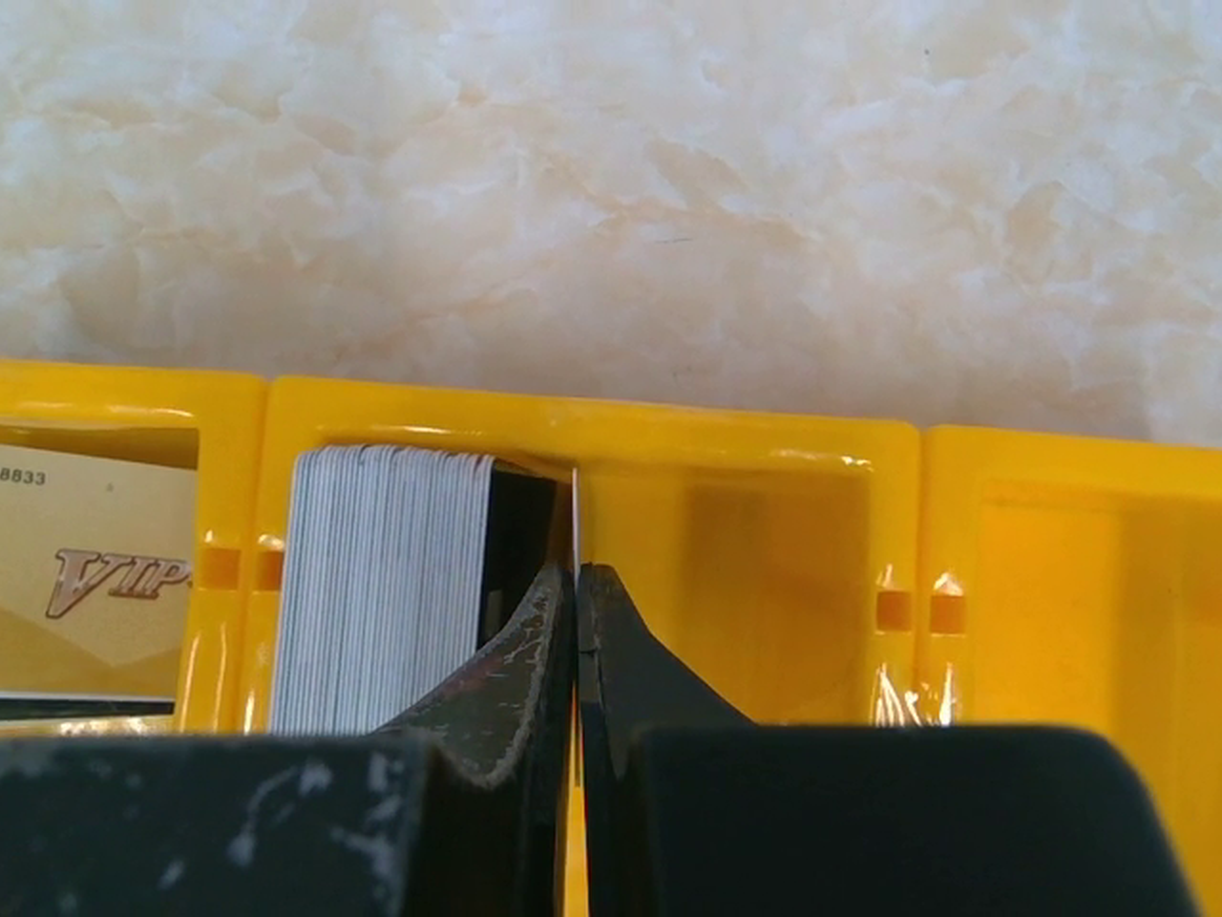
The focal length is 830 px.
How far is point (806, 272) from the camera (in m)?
0.231
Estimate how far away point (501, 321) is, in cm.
22.6
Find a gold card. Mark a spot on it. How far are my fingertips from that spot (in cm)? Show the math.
Where the fingertips would meet: at (581, 578), depth ≈ 14.9 cm
Gold card: at (27, 572), depth ≈ 18.4 cm
Forward = object depth - fingertip depth = 18.4 - 14.9 = 3.5 cm
Right of the fingertips ≈ -12.5 cm
Down from the fingertips ≈ 0.4 cm
Straight-line distance = sqrt(forward^2 + right^2 + down^2) = sqrt(3.5^2 + (-12.5)^2 + 0.4^2) = 13.0 cm
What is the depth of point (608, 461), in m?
0.156
